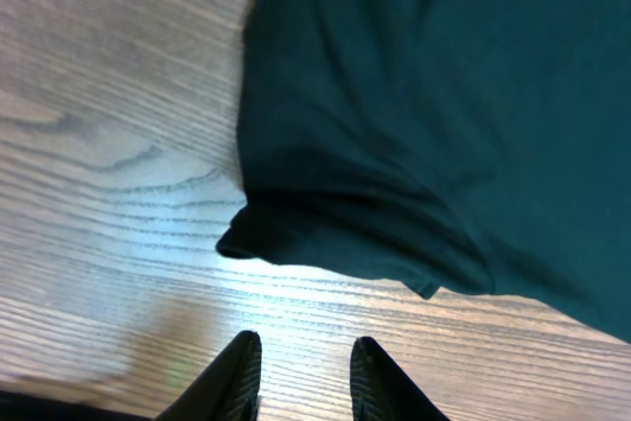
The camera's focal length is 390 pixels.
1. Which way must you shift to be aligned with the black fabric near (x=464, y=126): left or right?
right
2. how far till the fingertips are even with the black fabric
4.6 inches
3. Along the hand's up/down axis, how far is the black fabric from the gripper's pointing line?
up by 1.1 inches
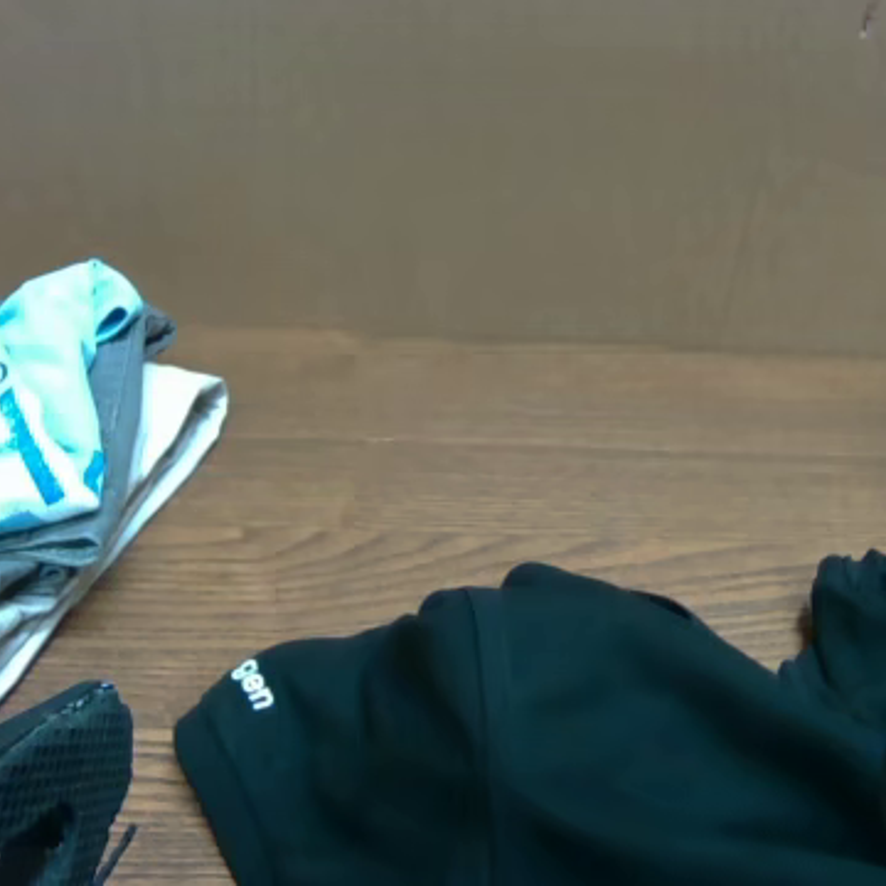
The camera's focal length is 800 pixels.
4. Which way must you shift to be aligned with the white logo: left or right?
left
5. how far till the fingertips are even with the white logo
5.7 inches
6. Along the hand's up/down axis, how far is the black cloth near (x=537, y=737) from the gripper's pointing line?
down by 3.6 inches
